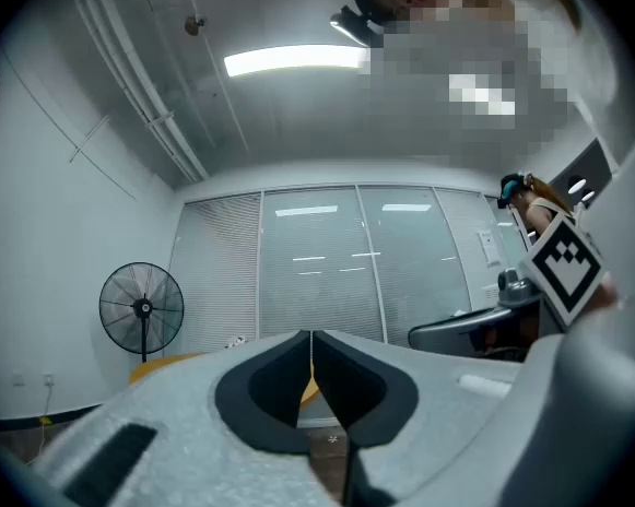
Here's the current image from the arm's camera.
- straight-line distance the surface at (345,226) to the surface at (314,184): 0.7 m
- estimated depth of the surface at (301,315): 1.4 m
- nearer of the surface at (412,260) and the surface at (314,184): The surface at (412,260)
- the surface at (345,226) depth from viewpoint: 1.8 m
- the surface at (263,327) depth estimate: 1.4 m
